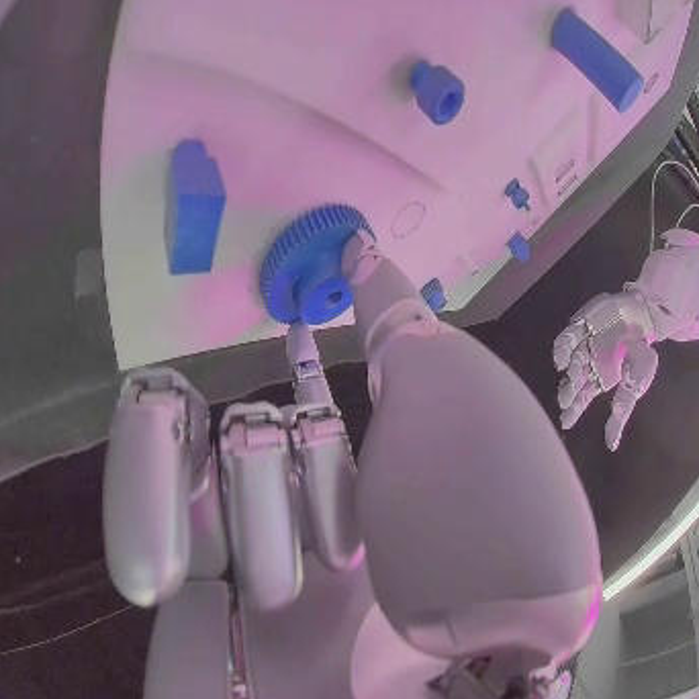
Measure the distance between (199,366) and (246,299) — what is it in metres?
0.054

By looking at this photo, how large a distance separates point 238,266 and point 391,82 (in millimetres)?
84

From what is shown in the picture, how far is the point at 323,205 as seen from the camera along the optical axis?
116mm

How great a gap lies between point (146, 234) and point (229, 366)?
0.111 metres

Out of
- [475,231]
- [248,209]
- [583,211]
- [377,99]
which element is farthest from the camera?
[583,211]

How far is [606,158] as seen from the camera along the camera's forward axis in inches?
8.32

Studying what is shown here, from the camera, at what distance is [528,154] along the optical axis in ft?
0.508

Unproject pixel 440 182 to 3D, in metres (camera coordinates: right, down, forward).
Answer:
(0.044, -0.069, 0.126)

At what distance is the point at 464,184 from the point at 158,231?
5.86 inches

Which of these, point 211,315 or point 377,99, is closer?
point 377,99

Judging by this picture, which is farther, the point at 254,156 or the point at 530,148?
the point at 530,148

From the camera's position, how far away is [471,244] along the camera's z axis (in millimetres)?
229

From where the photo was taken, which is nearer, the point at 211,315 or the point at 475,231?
the point at 211,315

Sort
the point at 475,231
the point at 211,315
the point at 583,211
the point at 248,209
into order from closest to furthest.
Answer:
the point at 248,209 < the point at 211,315 < the point at 475,231 < the point at 583,211

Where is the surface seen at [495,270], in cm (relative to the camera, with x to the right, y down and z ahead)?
(19.6, -8.9, 33.6)

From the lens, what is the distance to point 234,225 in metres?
0.099

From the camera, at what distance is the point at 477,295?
1.266 ft

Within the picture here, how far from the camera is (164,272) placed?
94mm

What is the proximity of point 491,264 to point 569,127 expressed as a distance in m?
0.180

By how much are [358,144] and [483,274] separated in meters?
0.275

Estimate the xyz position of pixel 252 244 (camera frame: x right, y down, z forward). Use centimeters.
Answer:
(-4.1, -3.6, 11.1)

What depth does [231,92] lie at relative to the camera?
0.204 feet

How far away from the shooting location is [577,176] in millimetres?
200
